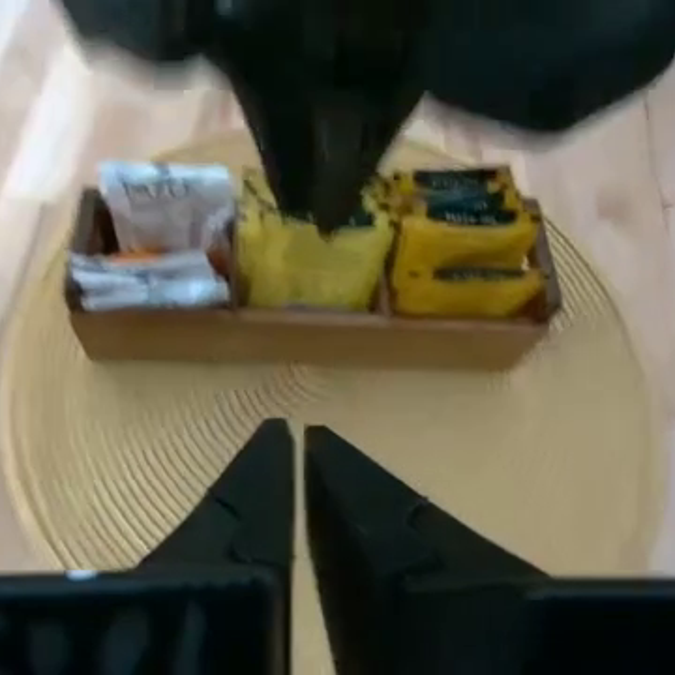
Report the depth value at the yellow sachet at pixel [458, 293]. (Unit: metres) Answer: Relative to the camera, the yellow sachet at pixel [458, 293] sits at a depth of 0.293 metres.
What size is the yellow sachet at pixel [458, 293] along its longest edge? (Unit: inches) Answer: The longest visible dimension of the yellow sachet at pixel [458, 293] is 2.6 inches.
